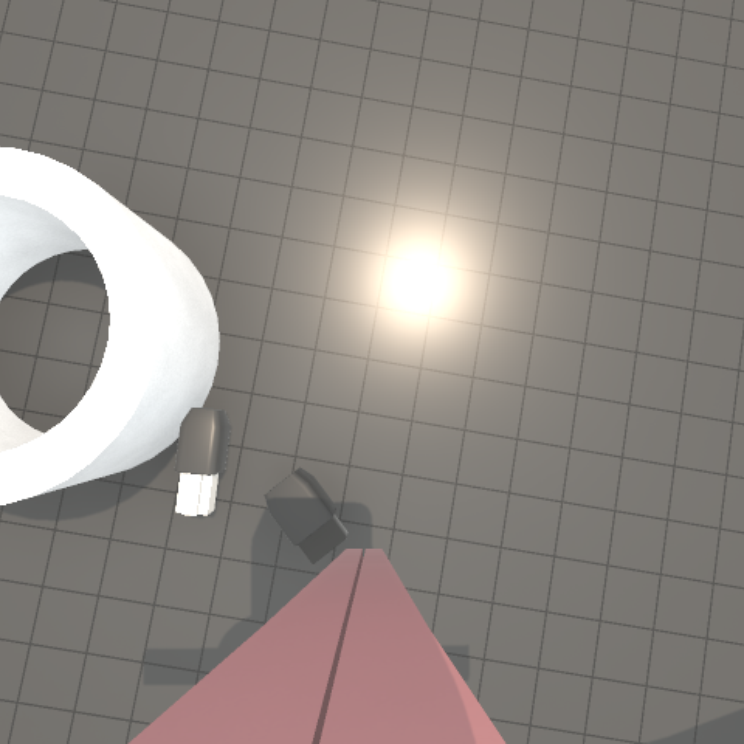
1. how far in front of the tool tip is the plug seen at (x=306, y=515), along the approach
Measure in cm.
3.0cm
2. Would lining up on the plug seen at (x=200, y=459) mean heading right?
no
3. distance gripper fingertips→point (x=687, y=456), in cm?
13.9cm
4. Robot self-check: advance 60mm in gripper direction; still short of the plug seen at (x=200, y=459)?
no
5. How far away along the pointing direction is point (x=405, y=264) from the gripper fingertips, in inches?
2.0in
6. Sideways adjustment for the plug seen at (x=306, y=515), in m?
0.023m to the left
